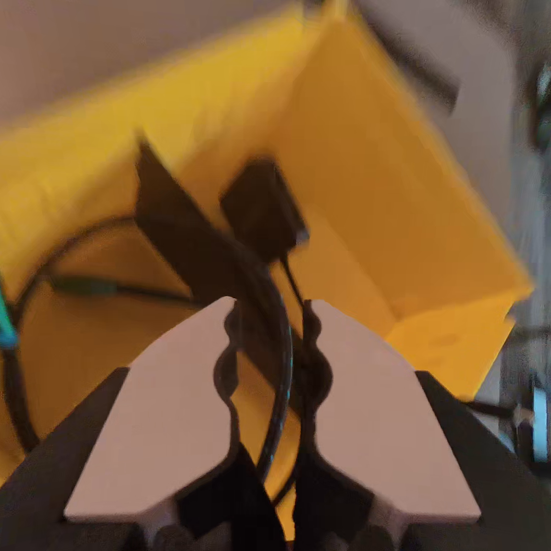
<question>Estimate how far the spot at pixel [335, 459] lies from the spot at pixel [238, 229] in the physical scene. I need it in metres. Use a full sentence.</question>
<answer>Going straight from the spot at pixel [238, 229] to the spot at pixel [335, 459] covers 0.221m.</answer>
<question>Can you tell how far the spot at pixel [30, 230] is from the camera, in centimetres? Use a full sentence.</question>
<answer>The range from the camera to the spot at pixel [30, 230] is 17.8cm.</answer>
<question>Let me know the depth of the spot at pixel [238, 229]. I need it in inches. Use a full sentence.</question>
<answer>The z-distance from the camera to the spot at pixel [238, 229] is 10.9in.</answer>
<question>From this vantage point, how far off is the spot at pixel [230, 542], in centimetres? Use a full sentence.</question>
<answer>The z-distance from the camera to the spot at pixel [230, 542] is 12.8cm.</answer>
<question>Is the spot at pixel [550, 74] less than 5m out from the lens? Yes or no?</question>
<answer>yes</answer>
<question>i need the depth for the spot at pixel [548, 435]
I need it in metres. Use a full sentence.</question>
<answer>The distance between the lens and the spot at pixel [548, 435] is 1.471m.</answer>
